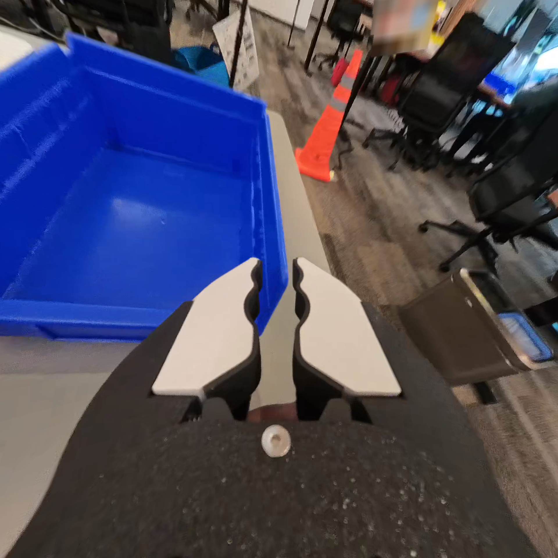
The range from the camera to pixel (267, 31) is 4146 millimeters.
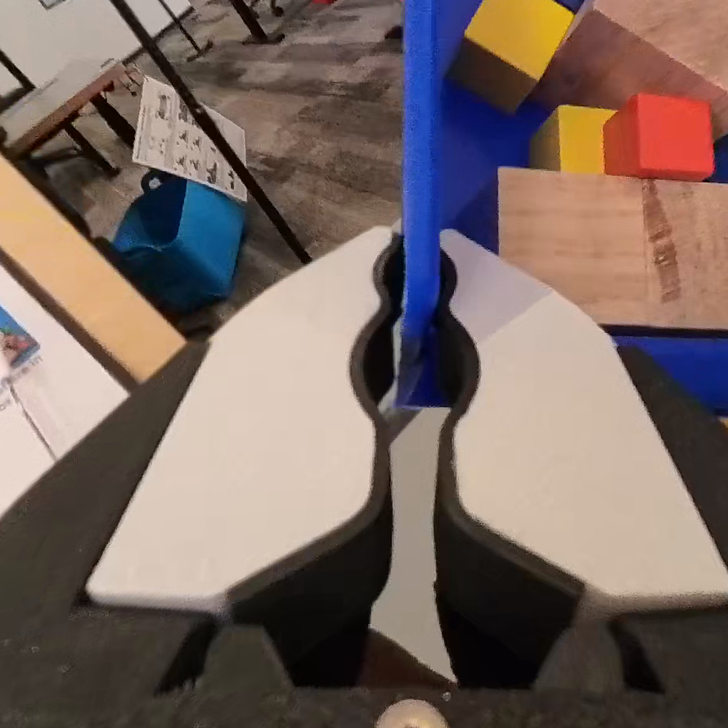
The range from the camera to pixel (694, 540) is 68 millimeters.
